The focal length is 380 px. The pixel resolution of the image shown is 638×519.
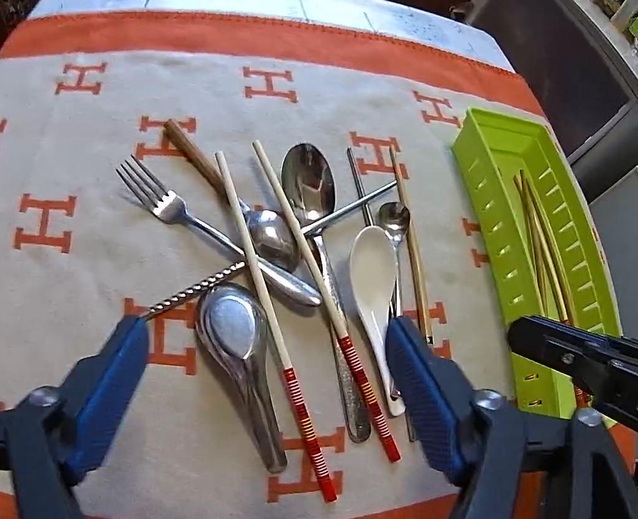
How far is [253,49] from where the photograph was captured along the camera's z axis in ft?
1.07

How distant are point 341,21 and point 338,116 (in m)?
0.17

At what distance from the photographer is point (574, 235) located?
0.31 metres

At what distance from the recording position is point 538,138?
0.35m

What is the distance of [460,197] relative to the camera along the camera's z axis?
12.65 inches

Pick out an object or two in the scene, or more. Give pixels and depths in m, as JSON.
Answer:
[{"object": "white ceramic spoon", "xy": [373, 268], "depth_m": 0.254}, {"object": "green tray", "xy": [500, 200], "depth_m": 0.281}, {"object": "fork", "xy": [166, 206], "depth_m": 0.243}, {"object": "bamboo chopstick", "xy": [413, 249], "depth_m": 0.283}]

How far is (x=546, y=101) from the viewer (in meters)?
0.73

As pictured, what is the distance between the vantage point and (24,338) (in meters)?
0.18

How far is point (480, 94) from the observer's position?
400mm

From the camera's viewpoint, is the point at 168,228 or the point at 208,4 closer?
the point at 168,228

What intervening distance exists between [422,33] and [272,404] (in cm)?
47.2

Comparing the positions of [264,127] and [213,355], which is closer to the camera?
[213,355]

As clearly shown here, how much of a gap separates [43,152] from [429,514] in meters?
0.39

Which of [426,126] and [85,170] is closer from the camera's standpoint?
[85,170]

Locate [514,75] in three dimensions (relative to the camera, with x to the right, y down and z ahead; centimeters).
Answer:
(29.3, -25.1, 45.1)

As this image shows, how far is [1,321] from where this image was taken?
0.593 ft

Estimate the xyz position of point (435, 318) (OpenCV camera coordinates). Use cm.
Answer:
(8.6, 4.4, 27.0)

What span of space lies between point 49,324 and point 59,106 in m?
0.19
